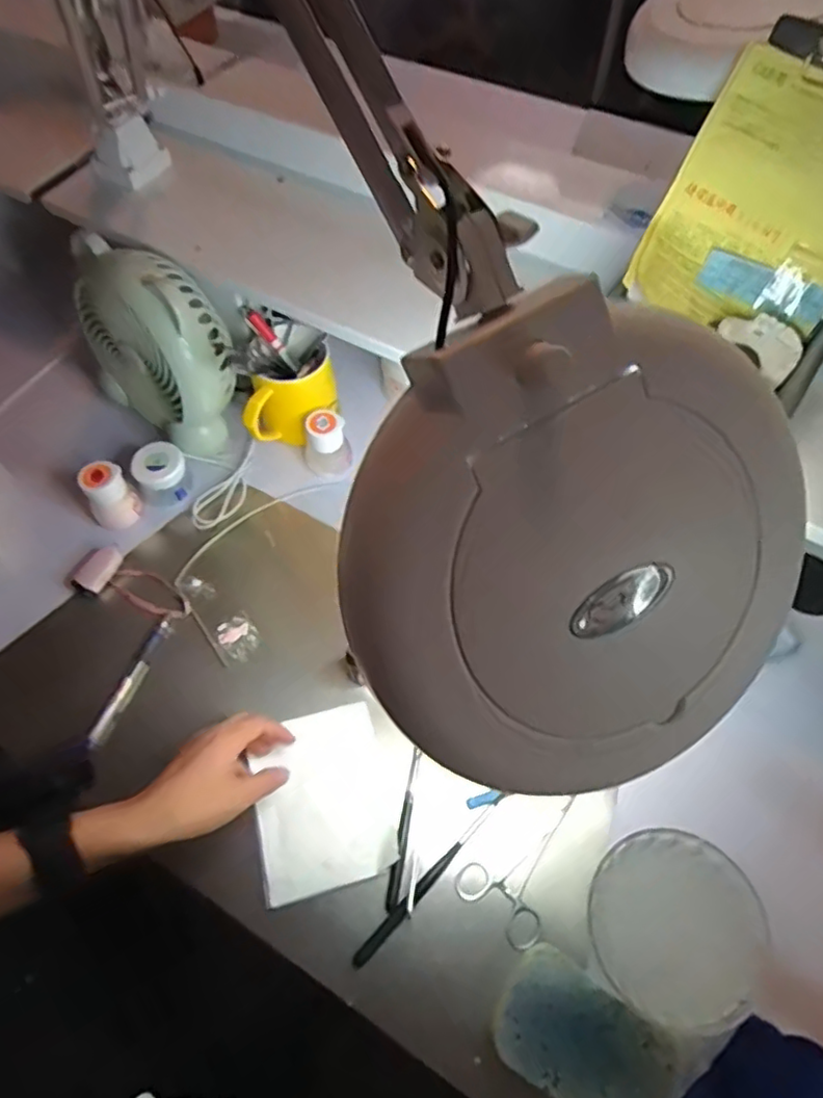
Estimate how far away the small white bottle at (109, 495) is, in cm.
69.2
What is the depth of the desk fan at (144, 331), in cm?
70.6
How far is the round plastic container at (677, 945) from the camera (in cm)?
47.3
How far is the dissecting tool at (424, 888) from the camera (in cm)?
51.0
